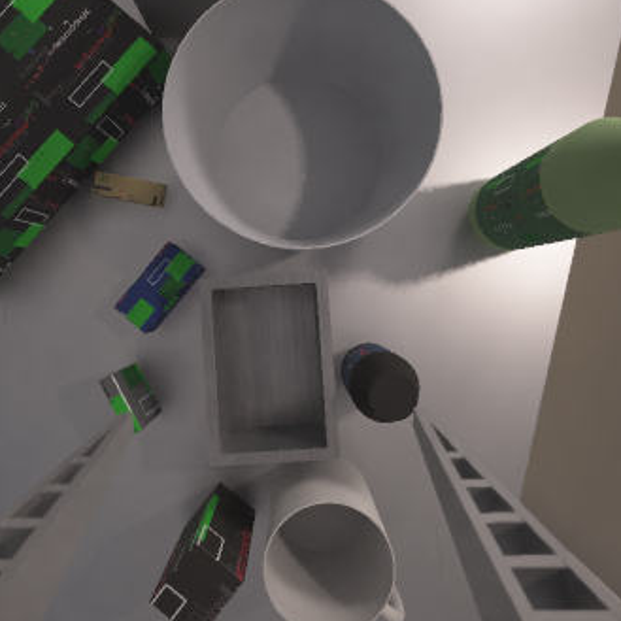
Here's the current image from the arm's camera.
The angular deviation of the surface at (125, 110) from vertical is 0°.
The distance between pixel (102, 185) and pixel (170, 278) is 4.0 in.
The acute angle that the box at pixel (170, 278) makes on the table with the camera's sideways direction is 51°.
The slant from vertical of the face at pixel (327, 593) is 0°.
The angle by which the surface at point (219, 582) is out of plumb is 90°.
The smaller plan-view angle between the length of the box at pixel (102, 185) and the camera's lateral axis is 11°.
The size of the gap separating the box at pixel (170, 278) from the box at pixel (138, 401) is 1.2 in.
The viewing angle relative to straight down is 3°.
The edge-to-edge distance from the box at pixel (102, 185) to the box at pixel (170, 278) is 1.3 in.
